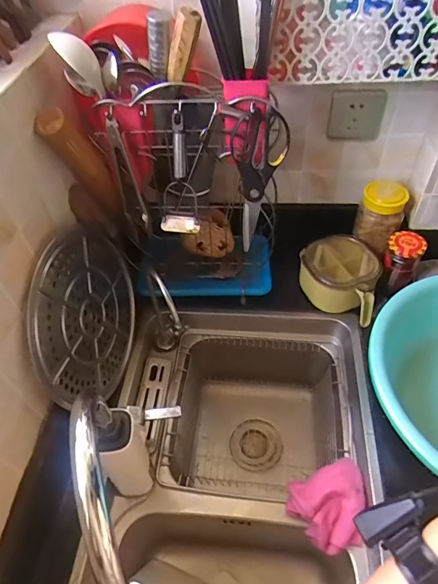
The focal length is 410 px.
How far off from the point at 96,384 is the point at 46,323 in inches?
6.22

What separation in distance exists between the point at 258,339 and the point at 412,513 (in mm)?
448

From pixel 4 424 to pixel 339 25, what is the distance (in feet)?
2.175

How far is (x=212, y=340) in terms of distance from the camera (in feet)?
2.719

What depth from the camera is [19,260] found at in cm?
50.4

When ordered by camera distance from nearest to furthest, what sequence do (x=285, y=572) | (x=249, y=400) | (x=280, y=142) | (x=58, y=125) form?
(x=58, y=125)
(x=280, y=142)
(x=285, y=572)
(x=249, y=400)

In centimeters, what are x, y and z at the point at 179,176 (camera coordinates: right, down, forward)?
(-6.0, -17.3, 61.4)

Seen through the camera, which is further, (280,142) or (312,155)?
(312,155)

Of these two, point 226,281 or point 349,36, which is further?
point 226,281

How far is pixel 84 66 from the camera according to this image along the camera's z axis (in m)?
0.529

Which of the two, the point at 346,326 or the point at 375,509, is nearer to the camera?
the point at 375,509

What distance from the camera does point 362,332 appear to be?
0.771 meters

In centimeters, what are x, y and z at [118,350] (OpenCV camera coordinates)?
(-17.9, 10.5, 72.4)

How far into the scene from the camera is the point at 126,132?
605 mm

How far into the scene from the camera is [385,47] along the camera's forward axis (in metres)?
0.540

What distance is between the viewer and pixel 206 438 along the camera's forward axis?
877mm

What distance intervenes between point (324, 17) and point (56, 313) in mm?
535

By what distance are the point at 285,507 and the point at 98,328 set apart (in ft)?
1.321

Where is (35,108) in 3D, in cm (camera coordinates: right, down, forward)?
(-24.0, -24.0, 53.3)

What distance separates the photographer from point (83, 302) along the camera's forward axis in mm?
628

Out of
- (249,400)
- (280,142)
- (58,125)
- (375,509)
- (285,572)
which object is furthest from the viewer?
(249,400)

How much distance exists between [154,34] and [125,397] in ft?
1.821

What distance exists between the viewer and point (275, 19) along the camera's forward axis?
0.533m
